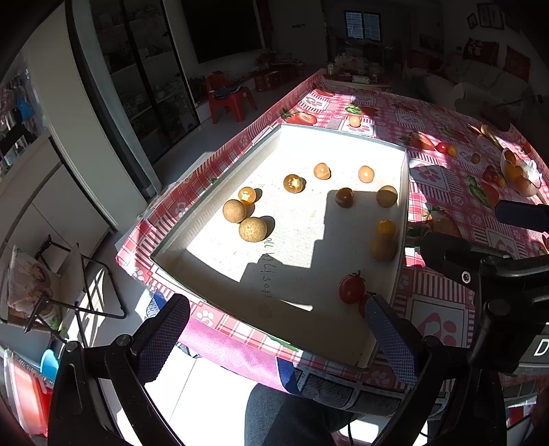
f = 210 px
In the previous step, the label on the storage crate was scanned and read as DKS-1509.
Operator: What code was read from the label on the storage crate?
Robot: DKS-1509
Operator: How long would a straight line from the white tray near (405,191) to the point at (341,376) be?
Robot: about 0.193 meters
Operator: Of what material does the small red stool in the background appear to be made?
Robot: The stool appears to be made of plastic.
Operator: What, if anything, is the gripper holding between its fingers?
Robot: Nothing; it appears empty.
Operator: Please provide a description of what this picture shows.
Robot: A wide-angle view from a gripper shows a shallow white tray holding several round, fruit- or vegetable-like items on a table with a red and white patterned tablecloth, in a sunlit room.
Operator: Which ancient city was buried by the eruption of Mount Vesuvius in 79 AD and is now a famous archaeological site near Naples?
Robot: Pompeii
